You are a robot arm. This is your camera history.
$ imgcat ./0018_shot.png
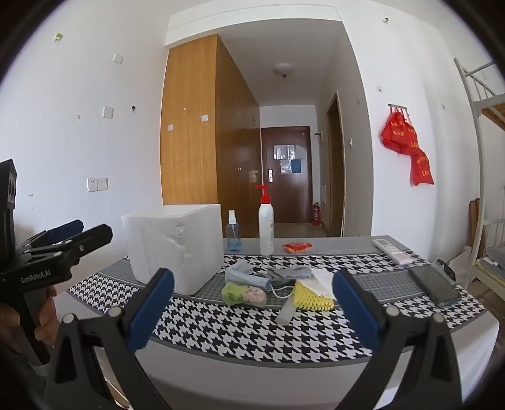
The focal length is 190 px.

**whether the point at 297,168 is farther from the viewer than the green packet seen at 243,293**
Yes.

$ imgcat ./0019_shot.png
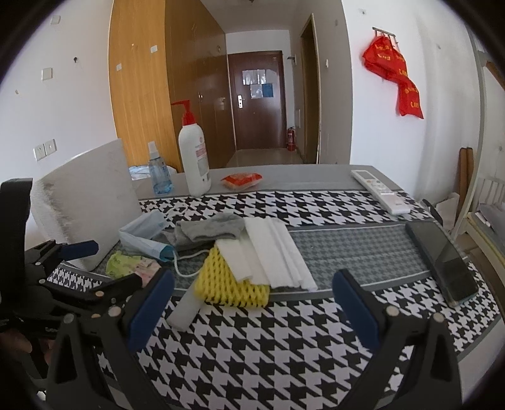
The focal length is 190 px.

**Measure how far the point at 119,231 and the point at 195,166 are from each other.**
0.2 m.

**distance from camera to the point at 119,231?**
0.2 m.

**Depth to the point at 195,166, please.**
0.4 m.

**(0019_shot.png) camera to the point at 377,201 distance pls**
0.3 m.

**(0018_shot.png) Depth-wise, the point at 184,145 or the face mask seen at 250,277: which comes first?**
The face mask seen at 250,277.

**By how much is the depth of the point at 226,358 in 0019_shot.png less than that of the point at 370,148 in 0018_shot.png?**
1.1 m.

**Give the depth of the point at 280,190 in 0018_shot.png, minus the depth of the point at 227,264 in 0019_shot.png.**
3.8 m.

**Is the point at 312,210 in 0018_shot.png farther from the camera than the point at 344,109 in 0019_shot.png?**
Yes.

